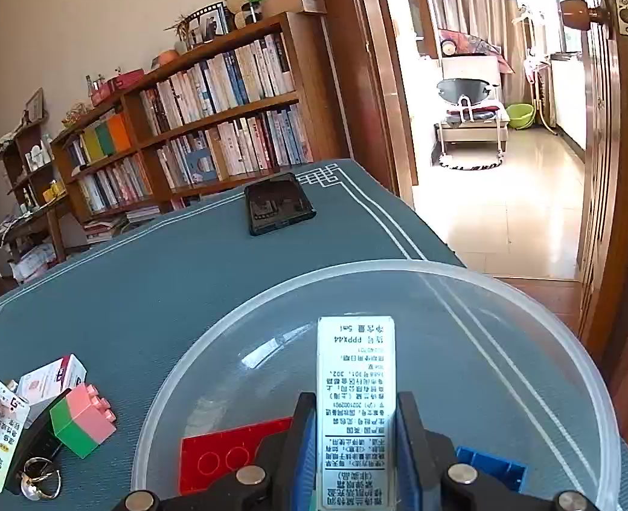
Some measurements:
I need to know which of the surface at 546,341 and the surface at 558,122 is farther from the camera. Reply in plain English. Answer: The surface at 558,122 sits farther back.
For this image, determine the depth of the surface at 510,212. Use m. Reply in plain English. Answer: About 1.96 metres.
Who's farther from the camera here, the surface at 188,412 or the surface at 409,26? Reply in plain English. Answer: It's the surface at 409,26.
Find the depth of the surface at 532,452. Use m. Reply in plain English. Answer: 0.14 metres or so.
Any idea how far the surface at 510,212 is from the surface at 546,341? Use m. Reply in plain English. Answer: 2.10 metres or so.
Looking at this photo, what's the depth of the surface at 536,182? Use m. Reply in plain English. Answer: 2.27 metres, roughly.
